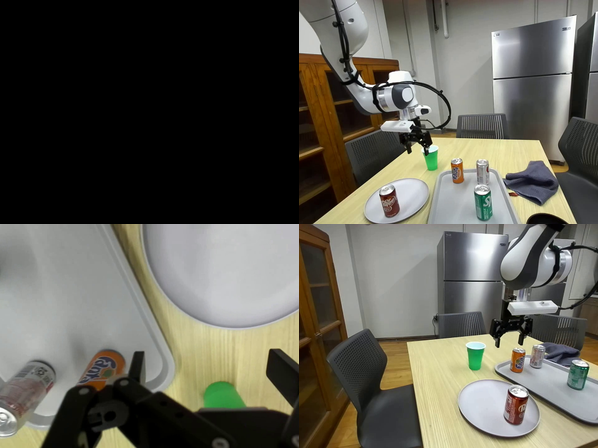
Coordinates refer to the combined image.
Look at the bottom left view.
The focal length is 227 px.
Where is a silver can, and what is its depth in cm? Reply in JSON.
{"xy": [19, 398], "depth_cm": 29.7}
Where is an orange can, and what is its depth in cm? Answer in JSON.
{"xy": [102, 370], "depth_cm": 30.6}
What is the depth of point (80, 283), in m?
0.319
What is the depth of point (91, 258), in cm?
30.5
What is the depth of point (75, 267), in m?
0.310
